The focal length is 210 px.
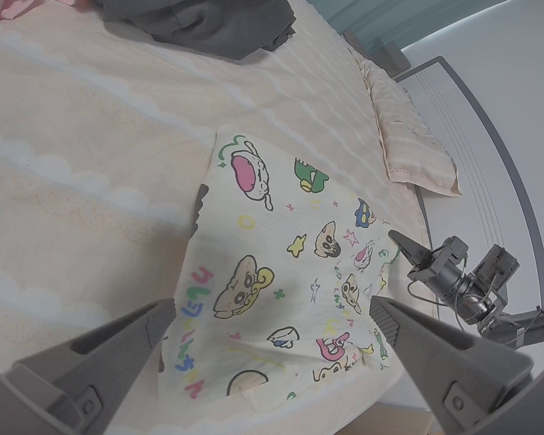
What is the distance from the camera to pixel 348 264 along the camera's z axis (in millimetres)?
243

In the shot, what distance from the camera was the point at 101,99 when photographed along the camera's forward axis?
4.38 inches

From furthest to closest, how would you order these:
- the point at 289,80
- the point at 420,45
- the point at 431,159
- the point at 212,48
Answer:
the point at 420,45 → the point at 431,159 → the point at 289,80 → the point at 212,48

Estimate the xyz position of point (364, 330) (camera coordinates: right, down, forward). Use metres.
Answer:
(0.101, 0.126, 0.204)

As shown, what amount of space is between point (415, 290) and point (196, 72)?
0.700 metres

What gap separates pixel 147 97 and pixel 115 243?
11.8 cm

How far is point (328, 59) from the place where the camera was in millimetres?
502

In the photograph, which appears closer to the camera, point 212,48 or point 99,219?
point 99,219

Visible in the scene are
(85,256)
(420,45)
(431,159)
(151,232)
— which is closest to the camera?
(85,256)

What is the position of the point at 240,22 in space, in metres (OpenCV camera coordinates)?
(-0.035, -0.214, 0.171)

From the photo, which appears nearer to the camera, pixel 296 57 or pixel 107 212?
pixel 107 212

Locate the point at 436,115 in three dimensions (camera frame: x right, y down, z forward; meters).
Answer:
(0.825, -0.492, 0.789)

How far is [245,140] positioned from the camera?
16.4cm

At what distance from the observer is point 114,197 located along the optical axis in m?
0.114

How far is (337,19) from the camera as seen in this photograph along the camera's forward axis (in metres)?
0.983

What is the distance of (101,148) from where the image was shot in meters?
0.111

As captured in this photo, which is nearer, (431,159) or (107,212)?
(107,212)

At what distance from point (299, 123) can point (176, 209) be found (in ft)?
0.707

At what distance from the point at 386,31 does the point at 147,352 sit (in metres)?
1.866

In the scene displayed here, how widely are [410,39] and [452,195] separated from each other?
1254 mm

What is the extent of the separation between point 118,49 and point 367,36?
67.63 inches

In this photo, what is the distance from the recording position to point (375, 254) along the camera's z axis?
301 mm

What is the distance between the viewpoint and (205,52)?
7.43 inches
